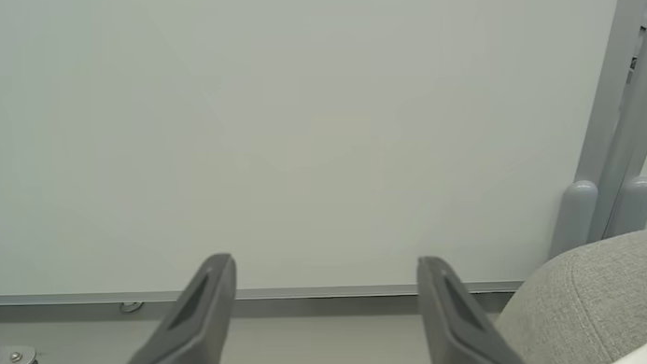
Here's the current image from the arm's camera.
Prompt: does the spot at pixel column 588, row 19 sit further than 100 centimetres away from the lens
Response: No.

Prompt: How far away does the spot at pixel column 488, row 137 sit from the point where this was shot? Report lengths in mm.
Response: Approx. 535 millimetres.

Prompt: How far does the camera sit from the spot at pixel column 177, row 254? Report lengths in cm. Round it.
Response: Approx. 63 centimetres.

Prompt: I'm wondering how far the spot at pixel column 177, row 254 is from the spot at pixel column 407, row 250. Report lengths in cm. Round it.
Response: Approx. 32 centimetres.

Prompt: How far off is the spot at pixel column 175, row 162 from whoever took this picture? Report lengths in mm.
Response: Approx. 563 millimetres.

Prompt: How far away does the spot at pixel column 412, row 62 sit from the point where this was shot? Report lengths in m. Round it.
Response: Approx. 0.50 metres.

